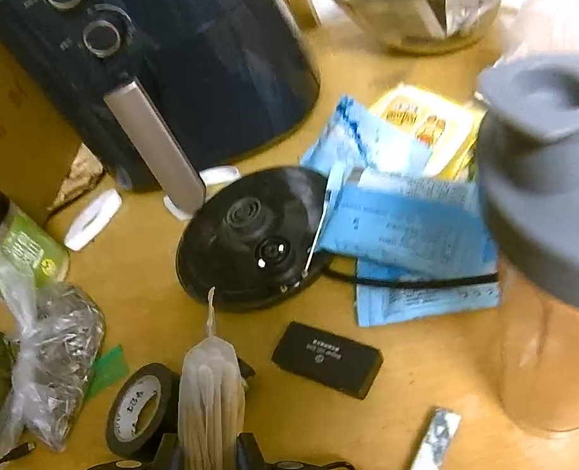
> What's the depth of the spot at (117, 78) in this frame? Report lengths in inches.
15.3 in
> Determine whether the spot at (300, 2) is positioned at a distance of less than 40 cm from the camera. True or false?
False
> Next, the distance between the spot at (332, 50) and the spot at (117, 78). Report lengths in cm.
26.5 cm
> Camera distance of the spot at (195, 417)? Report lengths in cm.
11.5 cm
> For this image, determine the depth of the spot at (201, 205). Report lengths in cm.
42.2 cm
